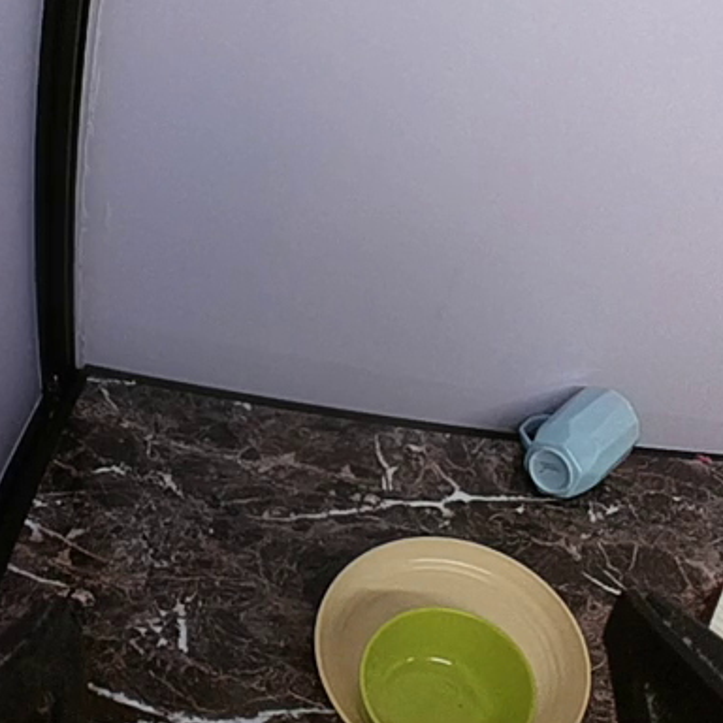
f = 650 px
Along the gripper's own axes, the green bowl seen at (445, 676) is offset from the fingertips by 7.0 cm to the right, 29.2 cm down and 17.7 cm forward.
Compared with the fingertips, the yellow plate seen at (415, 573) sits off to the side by 5.7 cm to the right.
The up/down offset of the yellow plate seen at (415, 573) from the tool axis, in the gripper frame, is 28.5 cm down.
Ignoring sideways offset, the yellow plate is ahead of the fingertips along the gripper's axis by 26.8 cm.
